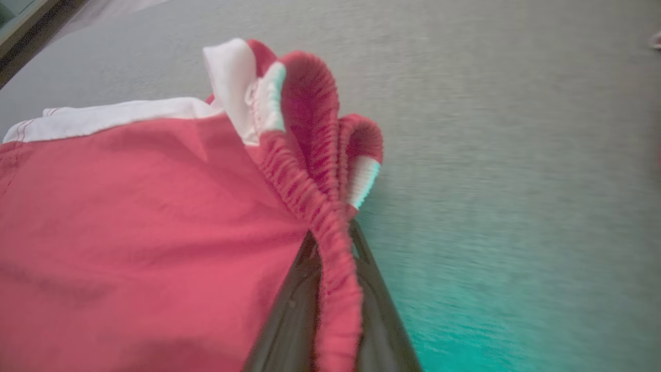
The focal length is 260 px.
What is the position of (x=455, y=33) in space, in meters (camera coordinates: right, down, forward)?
(0.070, -0.098, 0.141)

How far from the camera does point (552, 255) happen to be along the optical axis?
8.9 centimetres

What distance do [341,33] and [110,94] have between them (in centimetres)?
20.1

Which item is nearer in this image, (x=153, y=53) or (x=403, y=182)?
(x=403, y=182)

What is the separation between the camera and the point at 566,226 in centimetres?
9.2

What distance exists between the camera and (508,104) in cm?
11.5

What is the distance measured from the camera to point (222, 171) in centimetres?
12.6

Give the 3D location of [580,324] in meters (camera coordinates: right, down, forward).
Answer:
(0.083, 0.039, 0.081)

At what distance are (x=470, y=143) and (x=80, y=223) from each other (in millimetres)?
208

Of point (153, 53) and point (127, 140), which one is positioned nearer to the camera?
point (127, 140)

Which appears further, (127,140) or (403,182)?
(127,140)

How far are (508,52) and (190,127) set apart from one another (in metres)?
0.172

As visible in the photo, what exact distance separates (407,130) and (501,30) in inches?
3.33

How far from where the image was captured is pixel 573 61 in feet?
0.384

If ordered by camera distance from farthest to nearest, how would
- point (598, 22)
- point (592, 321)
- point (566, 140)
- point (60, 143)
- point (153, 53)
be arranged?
1. point (153, 53)
2. point (60, 143)
3. point (598, 22)
4. point (566, 140)
5. point (592, 321)

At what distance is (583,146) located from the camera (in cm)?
10.0

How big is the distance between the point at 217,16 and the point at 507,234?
0.285 metres

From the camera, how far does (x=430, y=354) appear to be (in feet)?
0.287

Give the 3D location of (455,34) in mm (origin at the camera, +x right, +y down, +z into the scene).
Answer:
(71, -98, 141)

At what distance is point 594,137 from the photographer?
101mm

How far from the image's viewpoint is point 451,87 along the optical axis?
0.126 meters

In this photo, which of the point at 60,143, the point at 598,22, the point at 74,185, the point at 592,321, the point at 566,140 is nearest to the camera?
the point at 592,321

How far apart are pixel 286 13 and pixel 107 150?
0.535 ft
